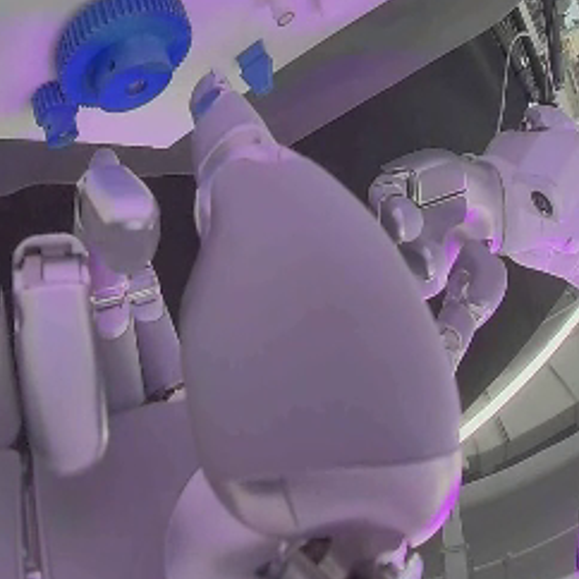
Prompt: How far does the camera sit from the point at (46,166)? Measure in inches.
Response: about 6.7 in

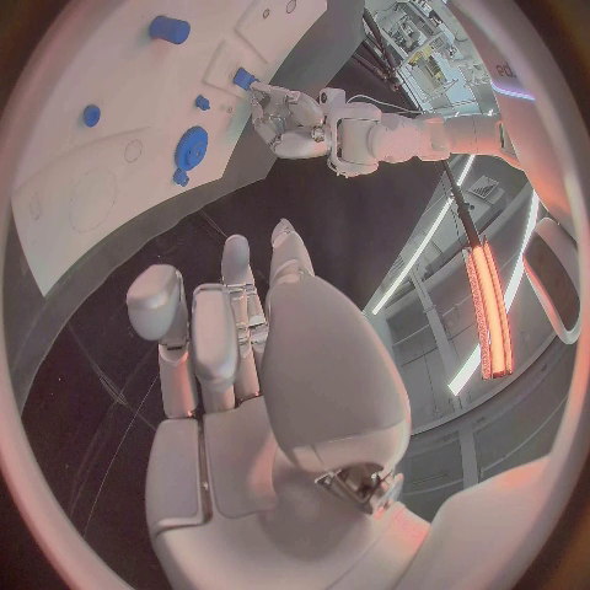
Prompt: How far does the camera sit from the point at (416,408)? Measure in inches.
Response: about 69.7 in

